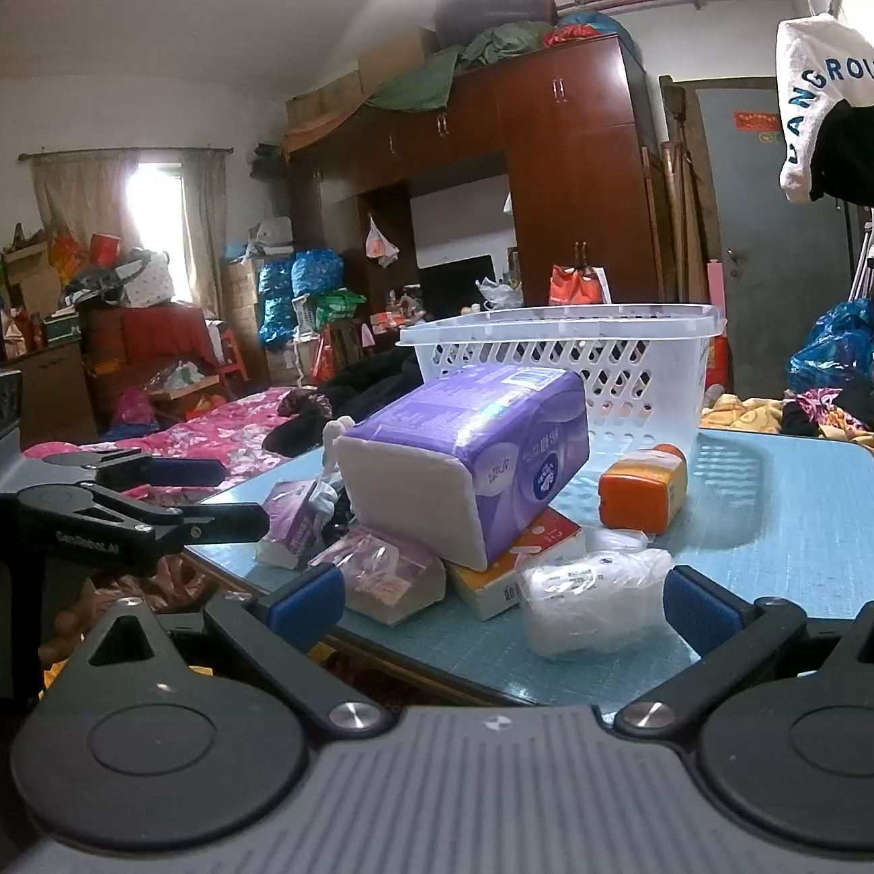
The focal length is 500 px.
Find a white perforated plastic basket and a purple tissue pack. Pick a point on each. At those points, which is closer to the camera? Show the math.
White perforated plastic basket: at (640, 356), depth ≈ 35.0 cm
Purple tissue pack: at (457, 465), depth ≈ 21.8 cm
Depths: 21.8 < 35.0
Closer to the camera: purple tissue pack
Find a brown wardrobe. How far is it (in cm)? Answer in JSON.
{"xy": [562, 120], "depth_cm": 225.9}
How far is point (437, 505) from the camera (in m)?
0.236
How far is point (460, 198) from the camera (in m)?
3.199
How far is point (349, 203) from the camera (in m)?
3.088
